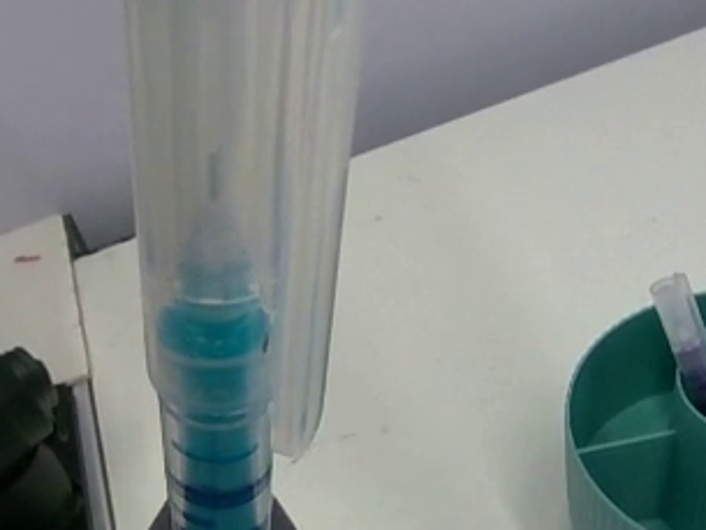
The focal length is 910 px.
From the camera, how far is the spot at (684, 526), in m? 0.421 metres
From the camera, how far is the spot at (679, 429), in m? 0.390 metres
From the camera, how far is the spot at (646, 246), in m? 0.612 metres
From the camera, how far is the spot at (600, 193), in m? 0.658 metres
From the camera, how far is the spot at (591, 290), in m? 0.592 metres
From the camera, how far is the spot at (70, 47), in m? 0.661 metres
